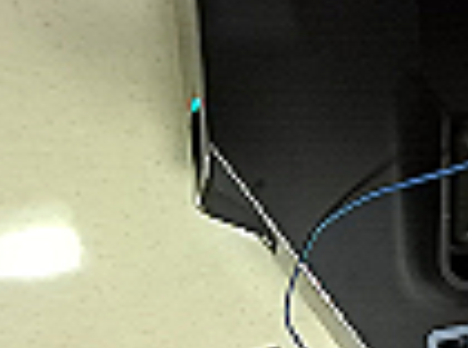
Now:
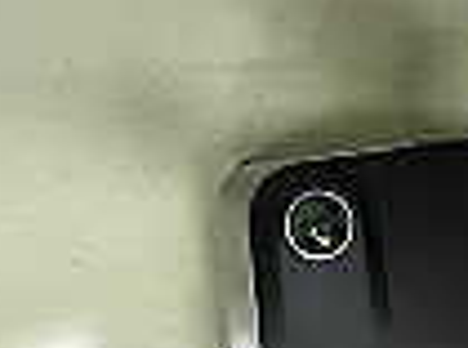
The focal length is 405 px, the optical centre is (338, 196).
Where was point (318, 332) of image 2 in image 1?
[246, 25]
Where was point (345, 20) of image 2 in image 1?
out of view
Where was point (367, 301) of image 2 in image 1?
[287, 8]
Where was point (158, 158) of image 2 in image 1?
out of view
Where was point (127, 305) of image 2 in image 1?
[95, 73]
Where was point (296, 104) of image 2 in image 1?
out of view
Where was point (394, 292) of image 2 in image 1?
[309, 6]
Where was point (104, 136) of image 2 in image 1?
out of view
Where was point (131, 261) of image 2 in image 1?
[97, 33]
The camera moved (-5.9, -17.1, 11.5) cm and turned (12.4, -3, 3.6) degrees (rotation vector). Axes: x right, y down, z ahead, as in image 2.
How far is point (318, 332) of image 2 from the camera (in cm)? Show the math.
Same point in image 1: (246, 25)
Lens distortion: small
Corrected for the turn = (246, 25) rotated by (-12.4, 3, -3.6) degrees = (266, 127)
Parallax in y = 127 − 332 = -205 px
Pixels from centre = 127 − 196 = -69 px
Depth = (focal length × move down − pixels from centre × move ahead) ÷ parallax = (405 × (-17.1) − (-69) × 11.5) ÷ (-205) = (-6925.5 − (-793.5)) ÷ (-205) = -6132 ÷ (-205) = 29.9 cm
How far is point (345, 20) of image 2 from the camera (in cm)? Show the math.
Same point in image 1: out of view, so can't triangulate
Estimated depth ≈ 65.1 cm
